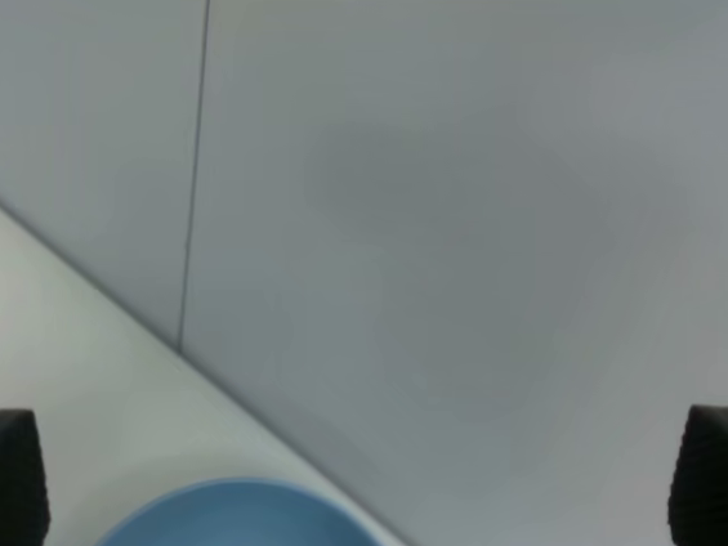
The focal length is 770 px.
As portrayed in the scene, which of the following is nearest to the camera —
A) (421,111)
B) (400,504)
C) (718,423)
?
(718,423)

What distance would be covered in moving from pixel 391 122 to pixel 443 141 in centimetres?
3.4

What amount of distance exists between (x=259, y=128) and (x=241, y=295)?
0.137m

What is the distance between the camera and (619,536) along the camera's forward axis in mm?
427

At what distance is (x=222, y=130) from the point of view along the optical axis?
50.6cm

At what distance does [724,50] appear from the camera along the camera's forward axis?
1.005ft

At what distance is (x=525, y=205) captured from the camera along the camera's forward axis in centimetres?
38.9

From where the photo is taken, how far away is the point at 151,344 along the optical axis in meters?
0.646

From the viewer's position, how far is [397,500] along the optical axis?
54.7 centimetres

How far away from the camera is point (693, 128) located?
325mm

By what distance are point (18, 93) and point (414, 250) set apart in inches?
15.07

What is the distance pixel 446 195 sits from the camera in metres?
0.416

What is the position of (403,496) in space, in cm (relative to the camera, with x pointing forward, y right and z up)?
(54.1, 2.8, -15.5)

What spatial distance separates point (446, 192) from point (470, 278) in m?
0.051

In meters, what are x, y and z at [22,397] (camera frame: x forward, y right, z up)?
(0.581, -0.256, -0.093)

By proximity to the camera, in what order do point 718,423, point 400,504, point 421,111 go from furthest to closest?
1. point 400,504
2. point 421,111
3. point 718,423

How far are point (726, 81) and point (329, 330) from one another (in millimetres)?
289

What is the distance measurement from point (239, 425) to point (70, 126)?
0.270 meters

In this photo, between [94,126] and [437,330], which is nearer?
[437,330]

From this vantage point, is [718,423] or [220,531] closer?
[718,423]

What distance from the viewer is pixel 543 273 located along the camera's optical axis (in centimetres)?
39.9

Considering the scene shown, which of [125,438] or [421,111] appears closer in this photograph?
[421,111]

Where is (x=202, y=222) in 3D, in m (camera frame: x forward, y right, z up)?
(0.560, -0.117, 0.037)
